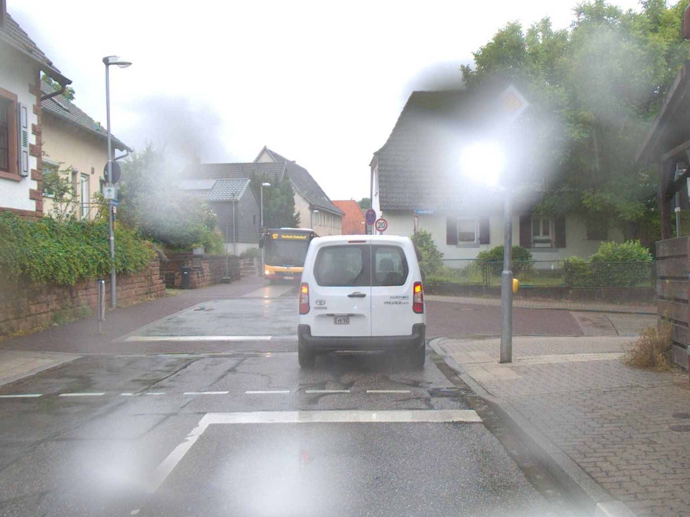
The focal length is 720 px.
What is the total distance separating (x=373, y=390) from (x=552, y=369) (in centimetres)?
262

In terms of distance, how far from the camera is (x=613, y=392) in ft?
24.3

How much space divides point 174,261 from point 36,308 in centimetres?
1964

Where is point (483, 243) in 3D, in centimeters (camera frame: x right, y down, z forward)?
(657, -68, 3408)

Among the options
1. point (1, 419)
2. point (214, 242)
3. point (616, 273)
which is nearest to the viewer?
point (1, 419)

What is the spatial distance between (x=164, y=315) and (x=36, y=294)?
11.6ft

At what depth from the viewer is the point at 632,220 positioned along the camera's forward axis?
101 ft

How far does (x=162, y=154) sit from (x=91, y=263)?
2597 centimetres

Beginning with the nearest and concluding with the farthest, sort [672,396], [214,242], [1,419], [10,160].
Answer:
1. [672,396]
2. [1,419]
3. [10,160]
4. [214,242]

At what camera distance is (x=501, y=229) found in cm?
3406

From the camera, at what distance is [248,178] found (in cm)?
6533

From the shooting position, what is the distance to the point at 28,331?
1418 centimetres

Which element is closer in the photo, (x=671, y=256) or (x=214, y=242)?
(x=671, y=256)

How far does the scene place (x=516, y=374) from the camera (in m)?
9.12

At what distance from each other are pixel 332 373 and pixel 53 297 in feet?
28.7

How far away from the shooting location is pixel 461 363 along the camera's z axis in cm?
1024

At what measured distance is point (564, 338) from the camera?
13.6m

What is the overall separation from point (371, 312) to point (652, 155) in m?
4.27

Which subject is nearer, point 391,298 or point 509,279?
point 391,298

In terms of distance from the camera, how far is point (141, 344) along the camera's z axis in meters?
13.3

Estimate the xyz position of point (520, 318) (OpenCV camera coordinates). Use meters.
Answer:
(4.44, 1.43, 17.98)

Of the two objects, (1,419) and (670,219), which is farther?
(1,419)

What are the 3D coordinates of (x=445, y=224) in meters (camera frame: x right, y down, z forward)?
(4.80, -1.55, 34.02)
